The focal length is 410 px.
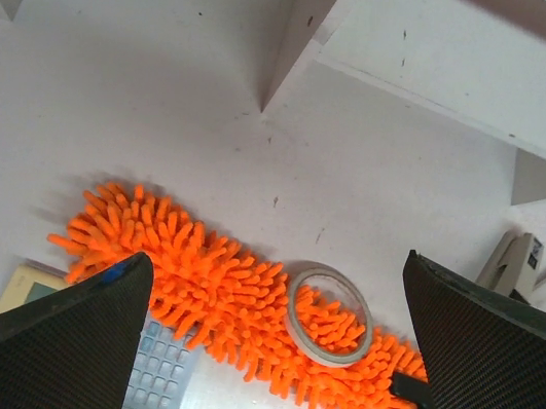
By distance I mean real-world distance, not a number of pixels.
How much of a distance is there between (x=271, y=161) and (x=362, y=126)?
0.368 feet

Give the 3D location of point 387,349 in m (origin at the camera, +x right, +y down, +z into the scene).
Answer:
(0.105, 0.133, 0.364)

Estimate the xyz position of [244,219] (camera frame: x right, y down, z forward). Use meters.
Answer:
(-0.027, 0.014, 0.386)

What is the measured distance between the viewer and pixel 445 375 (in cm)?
10.8

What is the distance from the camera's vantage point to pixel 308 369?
13.30 inches

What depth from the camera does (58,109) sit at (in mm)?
358

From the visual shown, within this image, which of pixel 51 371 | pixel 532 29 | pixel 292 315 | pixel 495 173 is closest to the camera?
pixel 51 371

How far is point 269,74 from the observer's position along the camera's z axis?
0.419 metres

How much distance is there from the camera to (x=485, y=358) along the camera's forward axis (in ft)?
0.281

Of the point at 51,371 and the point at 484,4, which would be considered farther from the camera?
the point at 484,4

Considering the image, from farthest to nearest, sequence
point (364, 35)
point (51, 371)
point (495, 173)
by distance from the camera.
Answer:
point (495, 173)
point (364, 35)
point (51, 371)

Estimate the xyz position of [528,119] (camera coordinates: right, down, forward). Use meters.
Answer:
(0.220, -0.073, 0.342)

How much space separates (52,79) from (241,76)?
171 millimetres

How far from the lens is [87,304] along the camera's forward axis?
101 mm

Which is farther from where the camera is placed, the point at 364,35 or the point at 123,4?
the point at 123,4

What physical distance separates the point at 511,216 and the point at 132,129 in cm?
43.5

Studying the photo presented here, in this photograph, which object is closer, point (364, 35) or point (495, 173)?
point (364, 35)

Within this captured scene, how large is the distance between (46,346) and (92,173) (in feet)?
0.984

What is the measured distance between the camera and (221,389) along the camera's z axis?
1.161 ft

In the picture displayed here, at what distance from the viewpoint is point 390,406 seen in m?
0.359

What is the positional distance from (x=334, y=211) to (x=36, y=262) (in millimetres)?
273

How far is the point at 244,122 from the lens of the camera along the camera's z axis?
1.321 feet
